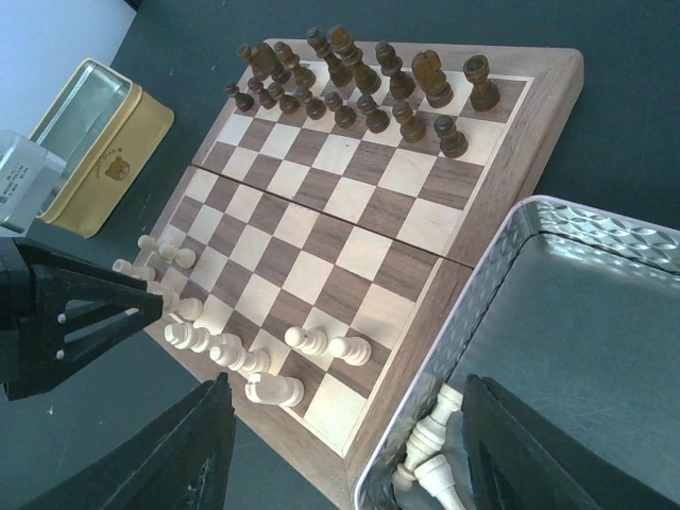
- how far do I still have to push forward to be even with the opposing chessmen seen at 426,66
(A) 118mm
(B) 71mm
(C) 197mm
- (C) 197mm
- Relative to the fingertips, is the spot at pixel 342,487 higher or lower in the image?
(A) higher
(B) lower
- (B) lower
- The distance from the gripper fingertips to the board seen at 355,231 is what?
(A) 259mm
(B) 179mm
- (B) 179mm
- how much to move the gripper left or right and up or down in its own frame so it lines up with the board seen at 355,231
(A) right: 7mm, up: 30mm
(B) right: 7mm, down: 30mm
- (B) right: 7mm, down: 30mm
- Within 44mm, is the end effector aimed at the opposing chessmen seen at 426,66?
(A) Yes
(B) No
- (B) No
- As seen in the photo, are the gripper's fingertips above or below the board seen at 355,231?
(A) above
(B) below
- (B) below
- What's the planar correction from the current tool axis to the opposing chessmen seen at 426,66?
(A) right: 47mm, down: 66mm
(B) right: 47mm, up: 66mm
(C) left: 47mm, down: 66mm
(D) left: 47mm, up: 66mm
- (B) right: 47mm, up: 66mm
